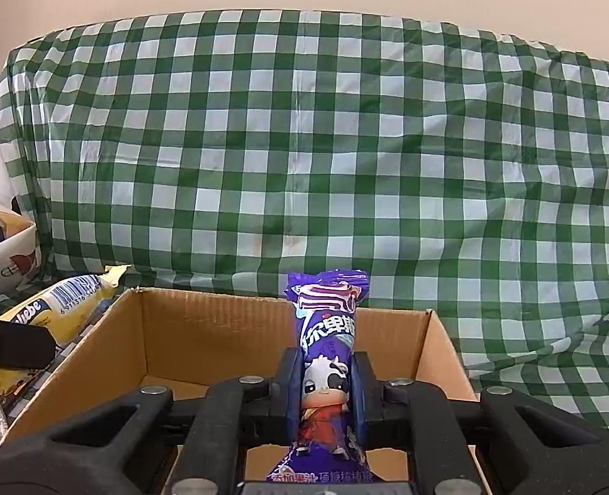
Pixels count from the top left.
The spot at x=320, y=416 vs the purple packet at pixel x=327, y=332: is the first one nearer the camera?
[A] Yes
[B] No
[A]
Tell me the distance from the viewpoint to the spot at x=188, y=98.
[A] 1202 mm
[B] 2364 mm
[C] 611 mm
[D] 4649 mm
[C]
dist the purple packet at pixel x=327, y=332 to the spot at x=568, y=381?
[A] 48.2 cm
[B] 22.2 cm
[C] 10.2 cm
[A]
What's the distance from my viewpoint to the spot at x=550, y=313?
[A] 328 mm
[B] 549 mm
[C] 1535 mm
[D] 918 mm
[B]
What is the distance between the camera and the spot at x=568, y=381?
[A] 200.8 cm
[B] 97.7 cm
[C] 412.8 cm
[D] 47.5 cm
[D]
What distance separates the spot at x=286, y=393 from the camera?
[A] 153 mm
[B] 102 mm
[B]
